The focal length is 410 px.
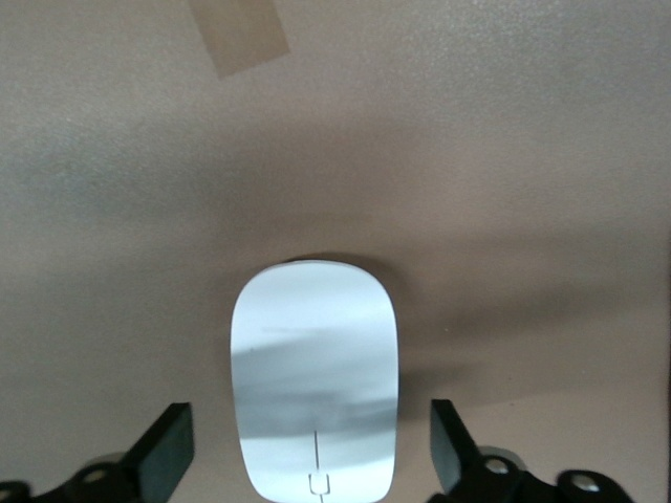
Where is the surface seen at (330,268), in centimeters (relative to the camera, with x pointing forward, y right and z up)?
(13.6, -0.3, -0.4)

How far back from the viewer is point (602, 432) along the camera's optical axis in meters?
0.17

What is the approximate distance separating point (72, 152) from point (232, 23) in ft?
0.22

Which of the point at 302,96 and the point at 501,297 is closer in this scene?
the point at 302,96

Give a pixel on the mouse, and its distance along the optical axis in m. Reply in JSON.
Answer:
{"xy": [314, 377], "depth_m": 0.143}

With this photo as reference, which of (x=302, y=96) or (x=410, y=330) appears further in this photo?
(x=410, y=330)

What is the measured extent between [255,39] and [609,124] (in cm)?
11.1

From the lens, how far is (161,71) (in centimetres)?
12.2

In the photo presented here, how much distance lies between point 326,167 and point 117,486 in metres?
0.10

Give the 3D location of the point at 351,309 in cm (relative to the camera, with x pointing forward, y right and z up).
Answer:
(13.8, 0.4, -1.8)

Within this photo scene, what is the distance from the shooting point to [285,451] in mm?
152

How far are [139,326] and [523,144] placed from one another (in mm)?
149

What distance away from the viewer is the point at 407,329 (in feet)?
0.50

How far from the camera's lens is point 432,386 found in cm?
15.9

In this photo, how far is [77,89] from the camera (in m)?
0.12

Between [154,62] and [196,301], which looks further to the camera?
[196,301]

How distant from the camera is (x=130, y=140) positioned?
0.423ft

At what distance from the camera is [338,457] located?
0.15 meters
